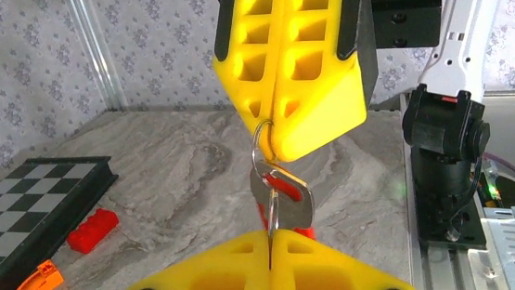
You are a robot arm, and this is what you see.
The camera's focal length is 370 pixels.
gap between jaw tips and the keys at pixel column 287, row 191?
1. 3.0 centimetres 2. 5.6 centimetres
1
